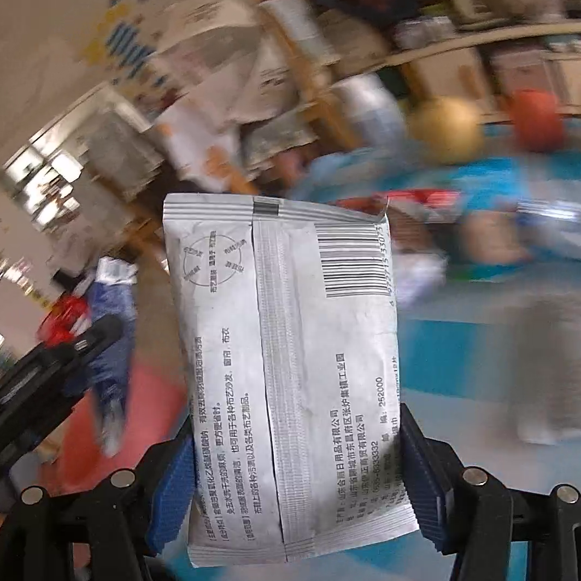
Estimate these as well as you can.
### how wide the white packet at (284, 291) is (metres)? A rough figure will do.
0.07 metres.

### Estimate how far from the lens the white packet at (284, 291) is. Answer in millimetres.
106 millimetres.

